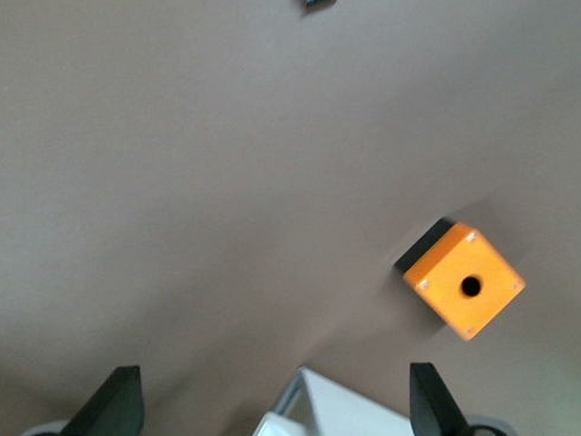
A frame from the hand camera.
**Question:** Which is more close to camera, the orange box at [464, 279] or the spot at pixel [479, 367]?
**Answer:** orange box at [464, 279]

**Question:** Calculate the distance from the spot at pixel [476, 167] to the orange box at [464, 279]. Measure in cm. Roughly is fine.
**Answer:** 11

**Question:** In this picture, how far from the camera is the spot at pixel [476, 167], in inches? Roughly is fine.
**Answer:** 17

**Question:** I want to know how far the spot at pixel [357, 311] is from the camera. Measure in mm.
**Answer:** 461

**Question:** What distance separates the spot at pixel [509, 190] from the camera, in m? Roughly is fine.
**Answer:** 0.45

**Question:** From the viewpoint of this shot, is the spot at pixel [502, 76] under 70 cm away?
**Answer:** Yes

